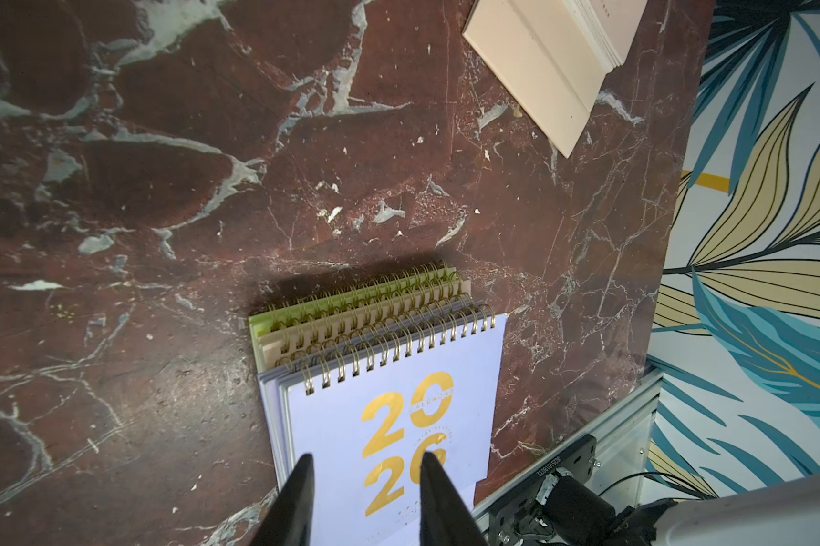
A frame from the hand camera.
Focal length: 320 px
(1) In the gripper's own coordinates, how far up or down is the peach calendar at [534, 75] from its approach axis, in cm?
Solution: up 11.2 centimeters
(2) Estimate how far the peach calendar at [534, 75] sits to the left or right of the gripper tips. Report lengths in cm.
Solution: right 13.1 centimeters
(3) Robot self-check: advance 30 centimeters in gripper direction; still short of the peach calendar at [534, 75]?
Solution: nope
